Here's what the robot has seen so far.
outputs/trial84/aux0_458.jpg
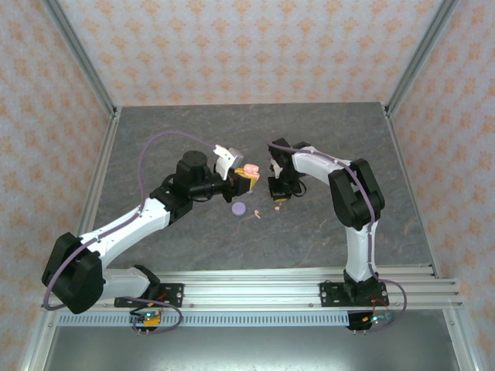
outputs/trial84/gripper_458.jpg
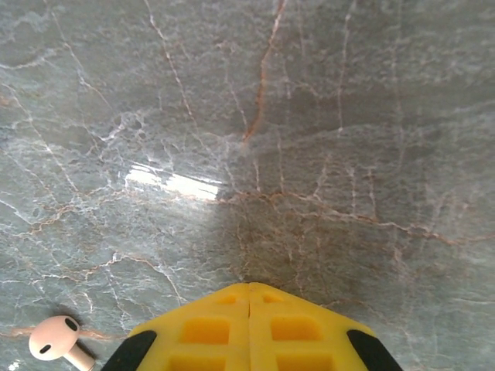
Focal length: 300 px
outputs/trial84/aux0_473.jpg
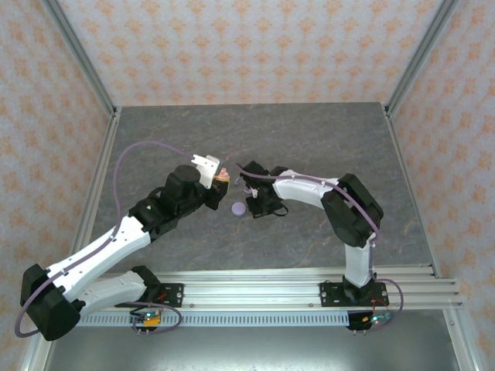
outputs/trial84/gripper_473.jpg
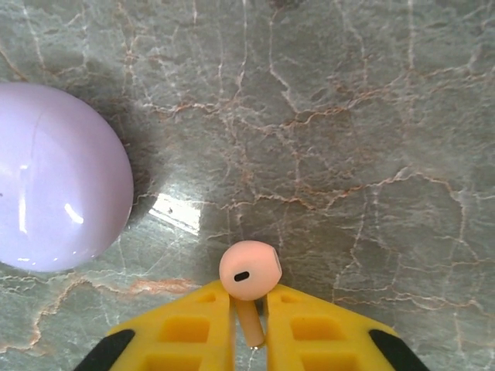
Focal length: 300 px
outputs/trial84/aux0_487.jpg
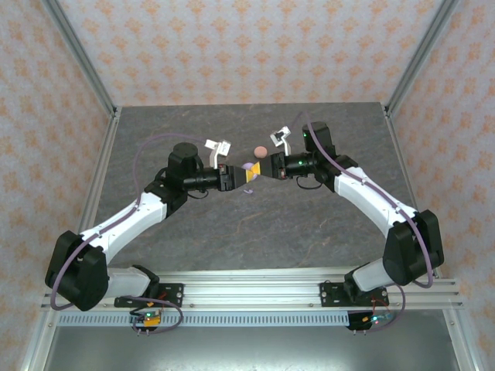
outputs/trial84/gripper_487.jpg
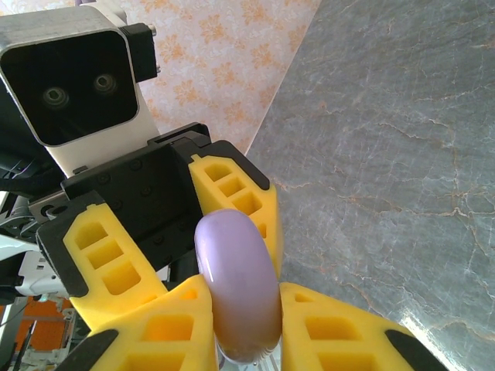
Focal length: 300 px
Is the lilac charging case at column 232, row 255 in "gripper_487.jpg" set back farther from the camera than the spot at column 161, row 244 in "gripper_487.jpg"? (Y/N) N
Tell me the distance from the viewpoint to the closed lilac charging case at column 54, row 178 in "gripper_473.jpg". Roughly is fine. 3 inches
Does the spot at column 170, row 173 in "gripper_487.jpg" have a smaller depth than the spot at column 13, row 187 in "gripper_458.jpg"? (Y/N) N
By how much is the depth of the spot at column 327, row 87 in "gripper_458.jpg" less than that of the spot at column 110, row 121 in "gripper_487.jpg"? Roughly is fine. 3 inches
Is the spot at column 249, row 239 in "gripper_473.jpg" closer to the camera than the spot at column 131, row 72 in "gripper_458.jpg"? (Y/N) N
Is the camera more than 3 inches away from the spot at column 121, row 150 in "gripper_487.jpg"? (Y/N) Y
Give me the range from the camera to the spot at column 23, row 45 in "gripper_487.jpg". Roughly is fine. 4 inches
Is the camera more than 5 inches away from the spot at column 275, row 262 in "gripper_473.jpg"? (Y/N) N
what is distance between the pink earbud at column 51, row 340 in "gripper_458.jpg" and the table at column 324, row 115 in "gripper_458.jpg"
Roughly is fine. 5 inches
